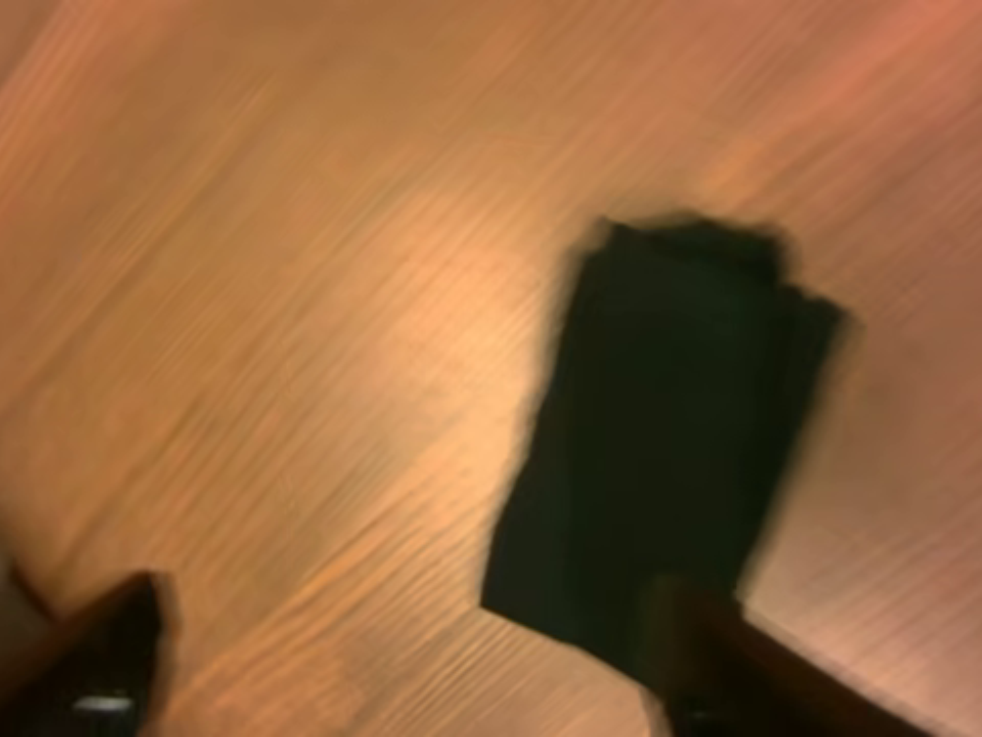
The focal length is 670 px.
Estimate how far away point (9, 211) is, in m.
0.436
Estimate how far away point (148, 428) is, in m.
0.402
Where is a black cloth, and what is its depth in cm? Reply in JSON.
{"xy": [692, 338], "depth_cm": 30.9}
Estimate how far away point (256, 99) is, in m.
0.382
